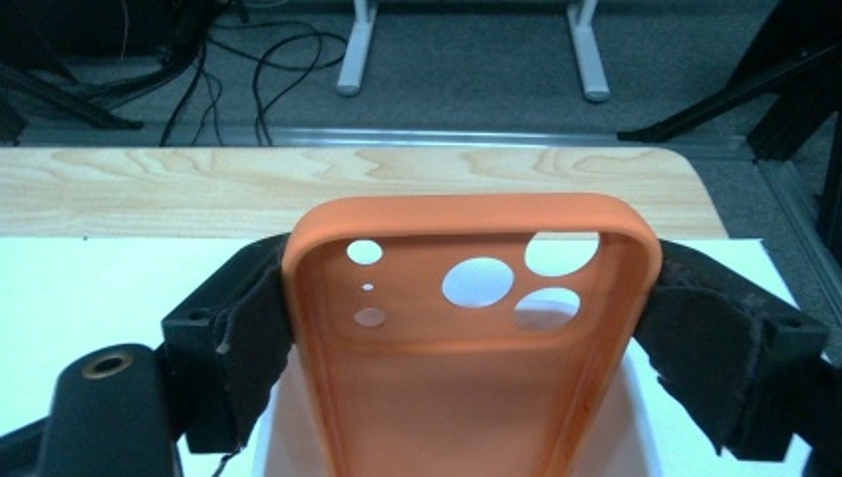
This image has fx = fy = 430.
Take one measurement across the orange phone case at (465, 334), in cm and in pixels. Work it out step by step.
True span ≈ 6.9 cm
Endpoints: (296, 334), (630, 334)
Span in pixels = 630 - 296 = 334 px
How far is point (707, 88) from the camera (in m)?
1.342
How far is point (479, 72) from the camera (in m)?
1.393
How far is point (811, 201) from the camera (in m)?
1.077
